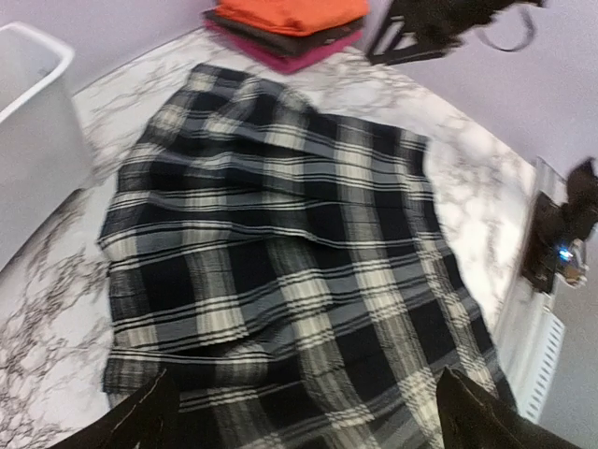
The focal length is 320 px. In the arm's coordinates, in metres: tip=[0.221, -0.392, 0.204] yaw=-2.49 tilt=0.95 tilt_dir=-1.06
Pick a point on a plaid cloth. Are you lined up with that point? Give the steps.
Plaid cloth: at (285, 273)
Where the gripper would land if it went straight down: (272, 393)
Gap right in the picture: about 0.010 m
Gap up in the picture: about 0.111 m
Picture right, in the arm's axes = (cos(yaw), sin(yaw)) = (cos(-2.49), sin(-2.49)) = (-0.795, -0.606)
Picture up, in the arm's axes = (-sin(yaw), cos(yaw)) = (0.606, -0.795)
Move = gap right * picture right + gap up * picture up = 0.010 * (-0.795, -0.606) + 0.111 * (0.606, -0.795) = (0.059, -0.094) m
Target = tip + move = (0.221, -0.392) + (0.059, -0.094) = (0.280, -0.486) m
Distance to move = sqrt(0.059^2 + (-0.094)^2) = 0.111 m
Lined up (within 0.02 m)? 0.111 >= 0.02, so no
